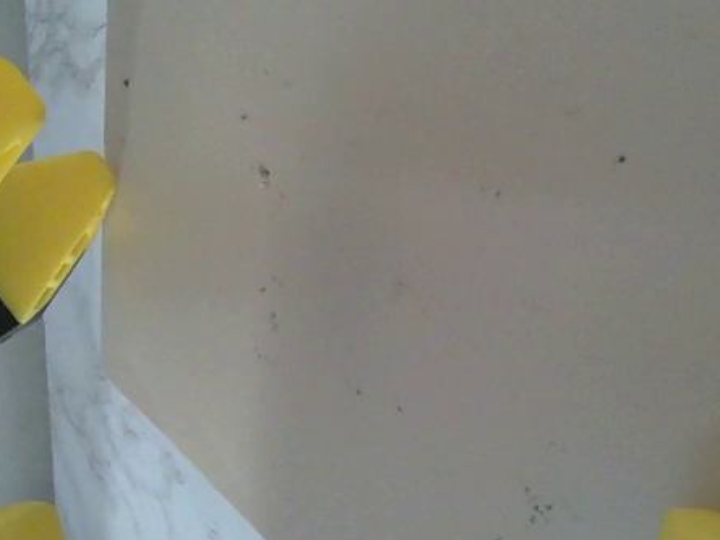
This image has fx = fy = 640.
### Depth estimate for the spot at pixel <98, 221>, please. A rough figure will do.
About 23 cm.

### Depth to the spot at pixel <0, 187>, please. A rough figure will do.
About 22 cm.

### Please determine how far apart the spot at pixel <479, 364> and the spot at pixel <438, 539> are. A rough figure will do.
About 5 cm.

### How far away does the spot at pixel <2, 73> sit from the point where this was shot? A rough figure will do.
About 13 cm.

